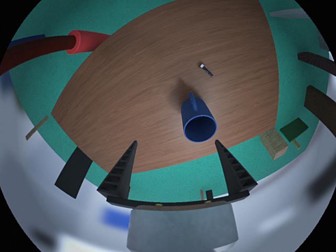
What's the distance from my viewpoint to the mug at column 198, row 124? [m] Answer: Approx. 0.353 m.
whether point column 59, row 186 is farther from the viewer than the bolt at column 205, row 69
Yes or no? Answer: Yes.
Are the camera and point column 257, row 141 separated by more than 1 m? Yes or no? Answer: Yes.
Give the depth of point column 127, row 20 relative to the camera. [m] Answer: Approx. 0.721 m.
